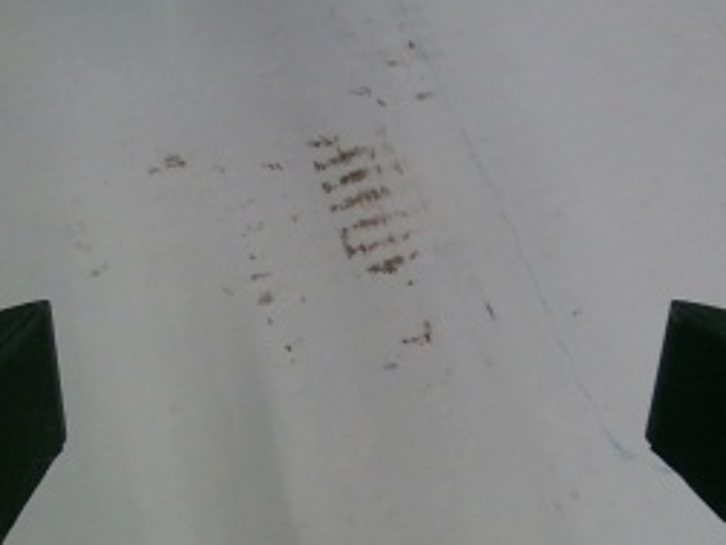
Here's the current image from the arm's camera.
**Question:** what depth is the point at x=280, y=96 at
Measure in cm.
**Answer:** 29.3 cm.

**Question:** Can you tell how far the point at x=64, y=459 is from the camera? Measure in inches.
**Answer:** 8.3 in.

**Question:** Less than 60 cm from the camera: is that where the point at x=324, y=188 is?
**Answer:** Yes.

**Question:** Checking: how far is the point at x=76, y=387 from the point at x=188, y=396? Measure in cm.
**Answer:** 4.2 cm.

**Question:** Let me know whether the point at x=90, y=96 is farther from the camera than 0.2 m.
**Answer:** Yes.

